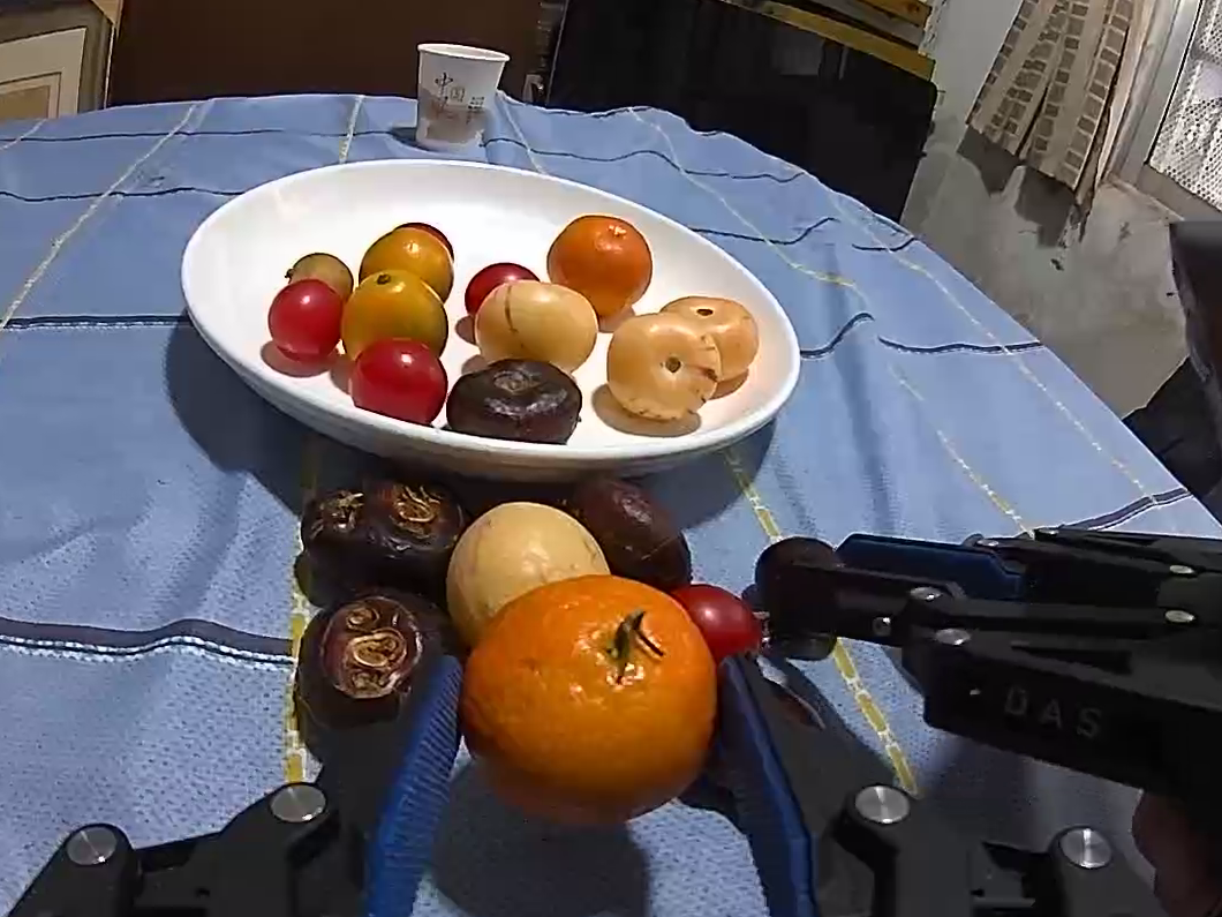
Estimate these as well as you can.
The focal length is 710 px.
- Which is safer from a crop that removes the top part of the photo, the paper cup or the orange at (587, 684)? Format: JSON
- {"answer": "the orange"}
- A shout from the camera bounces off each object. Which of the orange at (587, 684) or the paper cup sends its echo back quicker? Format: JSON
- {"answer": "the orange"}
